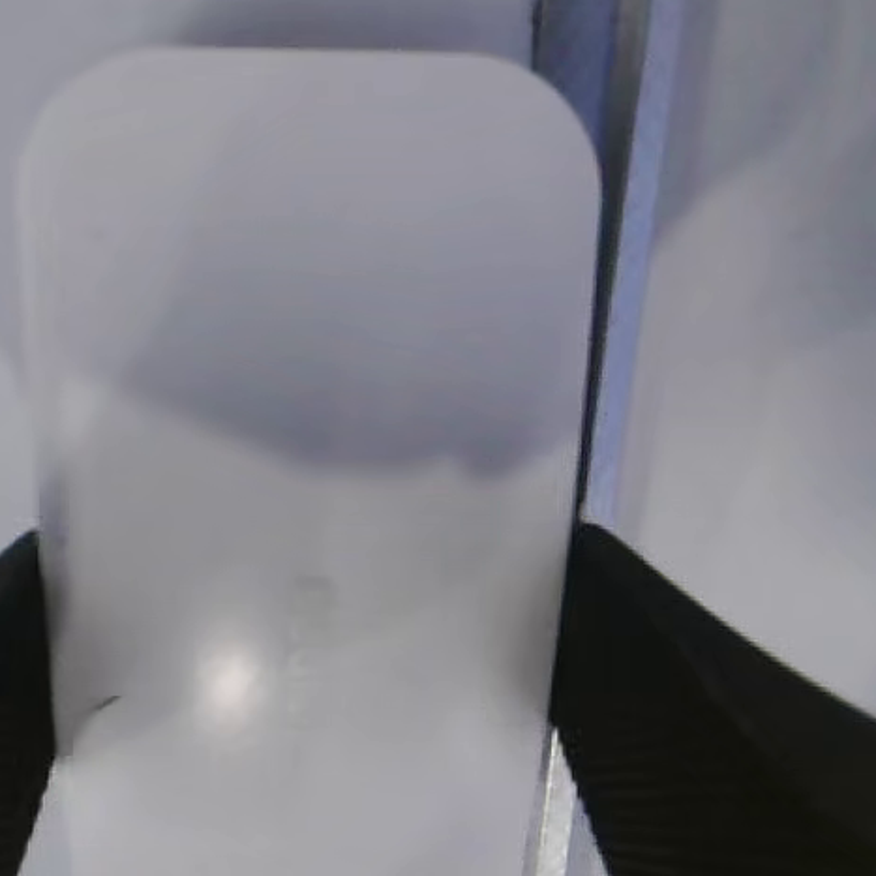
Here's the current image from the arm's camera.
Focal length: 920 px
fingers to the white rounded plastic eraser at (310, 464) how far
About 31 millimetres from the white rounded plastic eraser at (310, 464).
